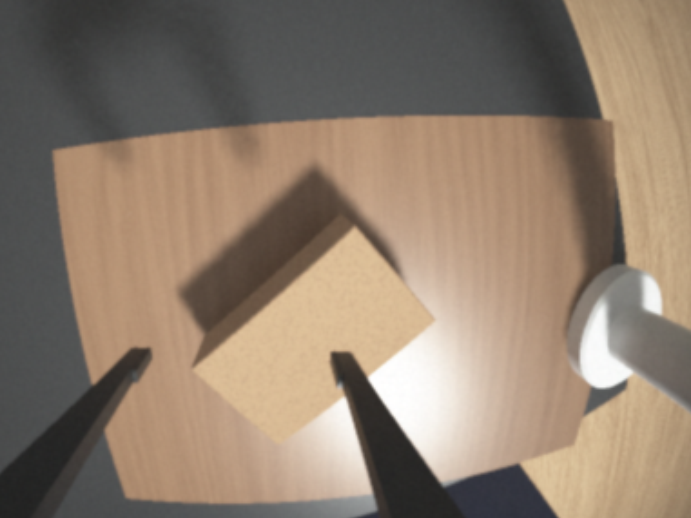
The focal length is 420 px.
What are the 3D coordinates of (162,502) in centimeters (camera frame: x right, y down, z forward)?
(-12.7, 18.8, 25.8)

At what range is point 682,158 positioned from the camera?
106.8cm

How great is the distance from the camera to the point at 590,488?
1325 mm

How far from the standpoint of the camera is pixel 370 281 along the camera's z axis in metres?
0.195

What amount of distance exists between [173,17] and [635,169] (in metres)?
1.288

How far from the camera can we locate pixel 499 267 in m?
0.253

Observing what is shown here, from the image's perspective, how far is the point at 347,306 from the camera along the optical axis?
196 mm

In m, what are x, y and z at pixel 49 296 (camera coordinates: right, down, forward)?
(-0.179, 0.026, 0.212)

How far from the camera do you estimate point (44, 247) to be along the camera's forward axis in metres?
0.205

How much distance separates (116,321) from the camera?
0.728 feet

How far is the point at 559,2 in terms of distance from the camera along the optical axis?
224 millimetres
